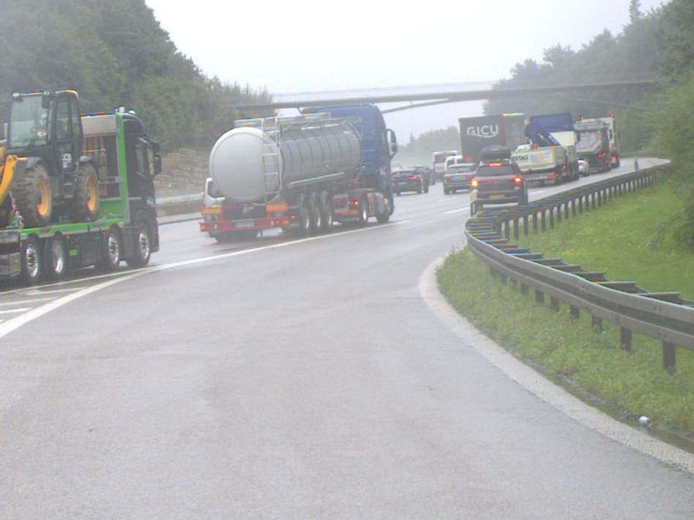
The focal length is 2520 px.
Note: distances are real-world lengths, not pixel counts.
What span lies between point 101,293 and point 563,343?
15871 mm

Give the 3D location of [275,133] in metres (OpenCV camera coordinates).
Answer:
(-1.88, -3.30, 66.02)

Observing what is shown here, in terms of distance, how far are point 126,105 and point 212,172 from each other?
15.4 m

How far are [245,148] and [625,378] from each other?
47.3 metres

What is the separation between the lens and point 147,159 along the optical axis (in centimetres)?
5119

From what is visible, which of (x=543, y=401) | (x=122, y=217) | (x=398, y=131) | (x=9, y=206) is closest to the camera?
(x=543, y=401)

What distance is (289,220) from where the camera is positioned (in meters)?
66.0

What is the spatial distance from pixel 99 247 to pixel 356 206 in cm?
2625

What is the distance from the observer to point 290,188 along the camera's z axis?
66.2 m

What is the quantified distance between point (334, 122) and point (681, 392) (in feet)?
178

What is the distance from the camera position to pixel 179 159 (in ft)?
174

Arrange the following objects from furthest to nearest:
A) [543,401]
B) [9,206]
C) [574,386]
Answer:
[9,206], [574,386], [543,401]

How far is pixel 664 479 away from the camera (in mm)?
13780

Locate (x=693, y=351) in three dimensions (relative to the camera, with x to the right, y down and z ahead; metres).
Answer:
(2.82, 0.74, 20.48)

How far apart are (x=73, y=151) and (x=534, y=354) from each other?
24.8 m

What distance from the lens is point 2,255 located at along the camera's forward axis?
4496 cm

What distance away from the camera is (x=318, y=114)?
231 ft

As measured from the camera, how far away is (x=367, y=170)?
73069 mm

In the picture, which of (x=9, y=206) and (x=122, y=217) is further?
(x=122, y=217)

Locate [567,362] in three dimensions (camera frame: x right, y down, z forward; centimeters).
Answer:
(198, 91, 2257)

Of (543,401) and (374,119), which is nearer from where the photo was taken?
(543,401)

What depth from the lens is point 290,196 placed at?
65943 millimetres
